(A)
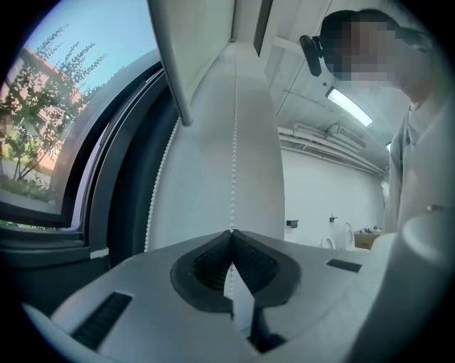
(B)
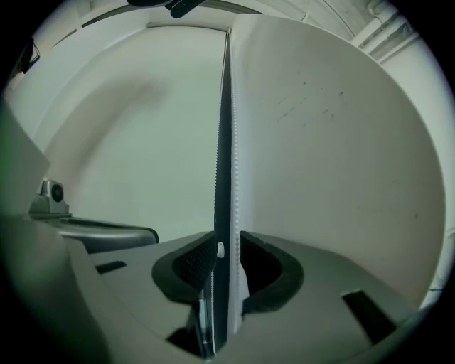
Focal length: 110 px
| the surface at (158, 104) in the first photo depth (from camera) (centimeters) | 17.1 |
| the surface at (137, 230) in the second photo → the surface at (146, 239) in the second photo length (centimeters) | 1.0 |
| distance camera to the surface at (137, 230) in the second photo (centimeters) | 5.8 |
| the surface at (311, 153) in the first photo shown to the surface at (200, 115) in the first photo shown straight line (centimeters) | 252.0 |
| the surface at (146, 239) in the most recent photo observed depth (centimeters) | 6.0 |
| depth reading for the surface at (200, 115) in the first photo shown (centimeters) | 21.5 |
